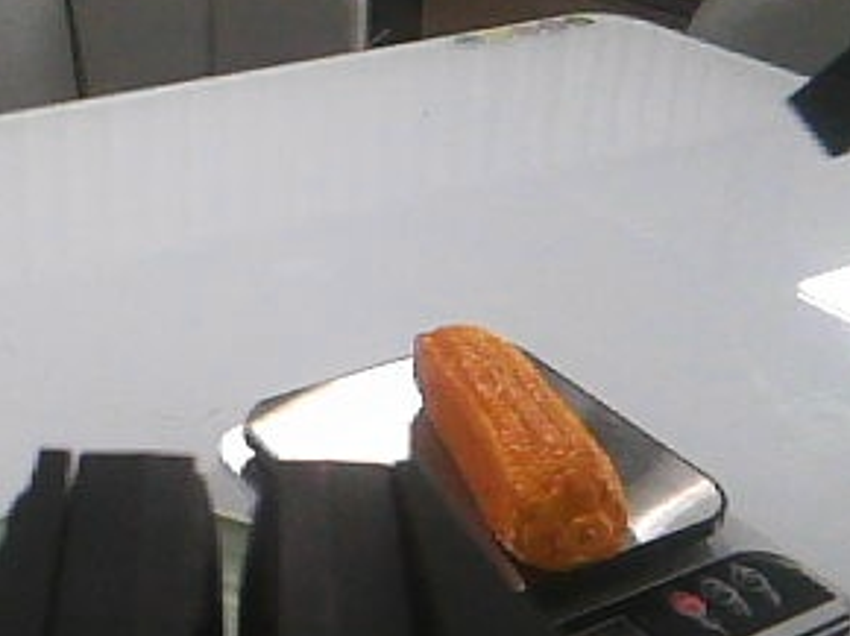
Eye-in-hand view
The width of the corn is 4.4 cm.
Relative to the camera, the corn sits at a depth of 46.2 cm.
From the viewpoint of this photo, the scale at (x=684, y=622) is 47.8 cm away.
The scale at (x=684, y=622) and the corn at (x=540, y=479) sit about 7.3 cm from each other.
